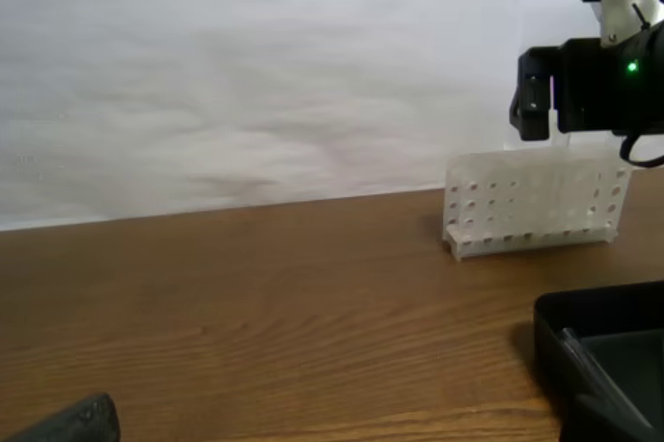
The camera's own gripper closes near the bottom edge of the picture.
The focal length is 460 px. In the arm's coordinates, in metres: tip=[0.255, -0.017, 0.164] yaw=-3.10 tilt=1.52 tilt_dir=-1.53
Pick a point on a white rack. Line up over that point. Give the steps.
White rack: pixel (536, 209)
Where the gripper would land: below the image
Error right in the image ≈ 0.184 m
Error up in the image ≈ 0.361 m
Image right, in the arm's axes = (cos(yaw), sin(yaw)) = (cos(-3.10), sin(-3.10)) = (-0.999, -0.042)
Image up, in the arm's axes = (-sin(yaw), cos(yaw)) = (0.042, -0.999)
Move = error right · image right + error up · image up = 0.184 · (-0.999, -0.042) + 0.361 · (0.042, -0.999) = (-0.169, -0.368) m
Goal = tip + move = (0.255, -0.017) + (-0.169, -0.368) = (0.086, -0.385) m
Length of the move = √((-0.169)² + (-0.368)²) = 0.405 m
Lined up already (within 0.02 m)? 0.405 ≥ 0.02, so no
